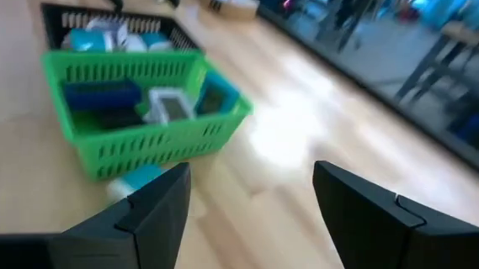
> versus the green basket at (114, 151), is the black tray at (65, 18) farther or closer in camera depth?
Farther
> Quick one: down or up in the image to get the gripper lined up with the black tray at (65, 18)?
Up
> Toward the green basket at (114, 151) in the image: is the black tray at (65, 18) moved up or down?
Down
> State which way the green basket at (114, 151) must move sideways for it to be horizontally centred in the photo.
Right
